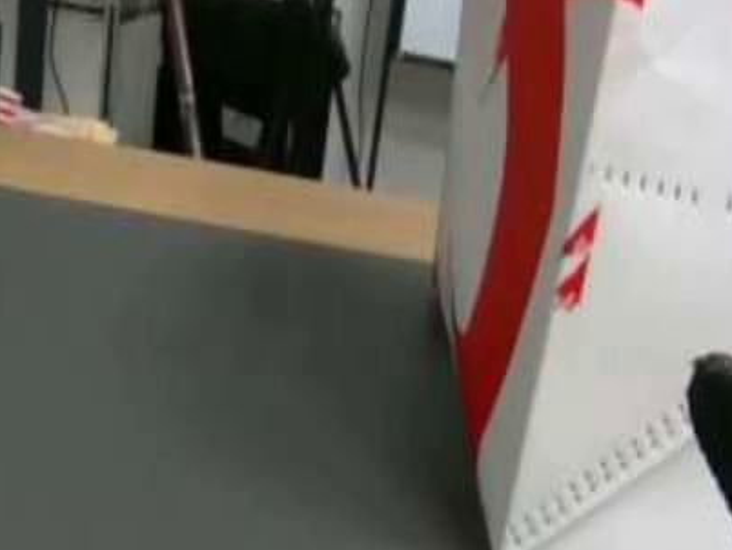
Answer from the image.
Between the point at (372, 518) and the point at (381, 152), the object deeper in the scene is the point at (381, 152).
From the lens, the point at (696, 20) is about 23.3cm away.
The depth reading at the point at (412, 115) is 286.6cm.
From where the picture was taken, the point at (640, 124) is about 23.7cm away.
